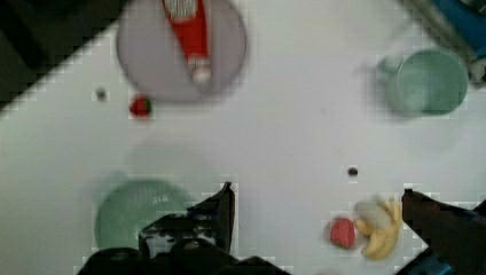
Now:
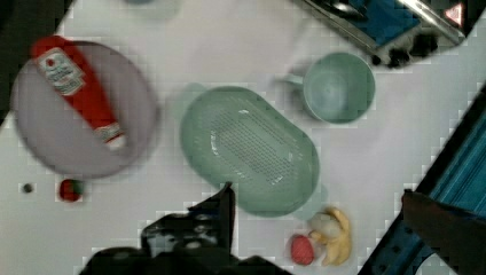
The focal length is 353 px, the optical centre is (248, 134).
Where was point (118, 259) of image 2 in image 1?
on the gripper
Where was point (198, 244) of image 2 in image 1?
on the gripper
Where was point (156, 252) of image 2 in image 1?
on the gripper
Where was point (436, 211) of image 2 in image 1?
on the gripper
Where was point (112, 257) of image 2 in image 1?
on the gripper
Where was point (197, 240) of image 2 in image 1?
on the gripper
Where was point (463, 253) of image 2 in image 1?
on the gripper
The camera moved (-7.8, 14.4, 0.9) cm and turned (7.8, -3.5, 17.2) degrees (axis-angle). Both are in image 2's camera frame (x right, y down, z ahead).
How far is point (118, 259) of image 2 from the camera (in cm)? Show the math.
In image 1: it moves with the camera, so can't triangulate
Estimated depth ≈ 9.5 cm
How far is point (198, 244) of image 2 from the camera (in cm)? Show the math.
In image 1: it moves with the camera, so can't triangulate
Estimated depth ≈ 10.2 cm
